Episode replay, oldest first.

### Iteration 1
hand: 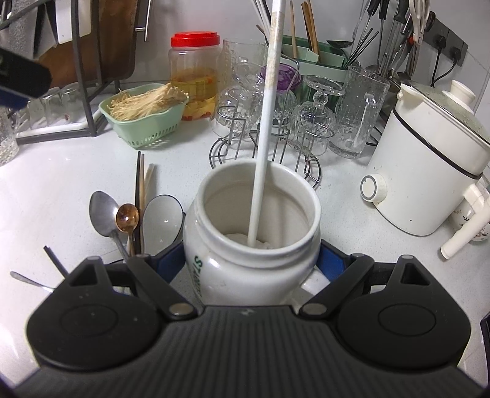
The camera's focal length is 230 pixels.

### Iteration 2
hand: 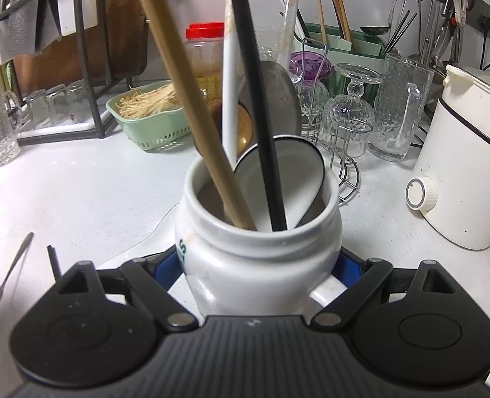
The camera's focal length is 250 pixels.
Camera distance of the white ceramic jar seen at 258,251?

About 3.2 in.

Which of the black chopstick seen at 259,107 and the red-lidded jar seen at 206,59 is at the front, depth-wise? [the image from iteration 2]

The black chopstick.

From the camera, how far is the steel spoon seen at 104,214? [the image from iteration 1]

About 8.5 in.

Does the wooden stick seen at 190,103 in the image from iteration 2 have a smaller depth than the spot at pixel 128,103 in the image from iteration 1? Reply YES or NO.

YES.

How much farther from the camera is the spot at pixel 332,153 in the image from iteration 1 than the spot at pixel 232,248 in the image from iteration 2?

12.4 in.

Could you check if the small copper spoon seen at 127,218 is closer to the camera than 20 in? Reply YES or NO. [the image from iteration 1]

YES.

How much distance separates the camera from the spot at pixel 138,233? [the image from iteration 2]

About 9.5 in.

